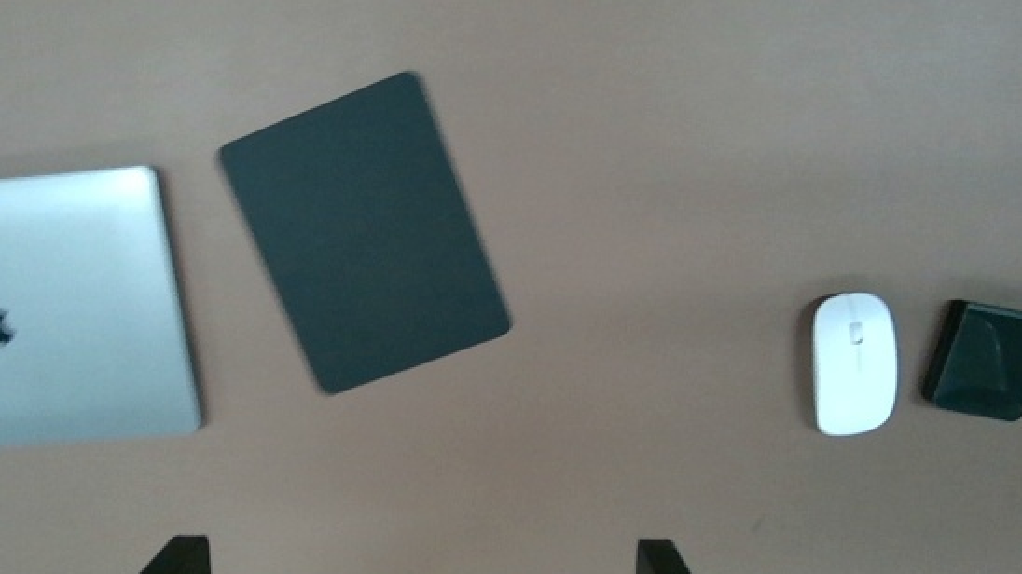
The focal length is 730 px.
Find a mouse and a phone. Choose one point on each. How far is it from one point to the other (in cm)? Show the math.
Mouse: pixel (853, 364), depth: about 53.5 cm
Phone: pixel (991, 362), depth: about 54.2 cm
Offset in the image plane: about 10.9 cm
Depth offset = 54.2 - 53.5 = 0.7 cm
Straight-line distance = sqrt(offset in the image plane^2 + depth offset^2) = sqrt(10.9^2 + 0.7^2) = 10.9 cm
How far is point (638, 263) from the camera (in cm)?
54.5
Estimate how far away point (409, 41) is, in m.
0.513
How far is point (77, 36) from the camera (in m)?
0.520
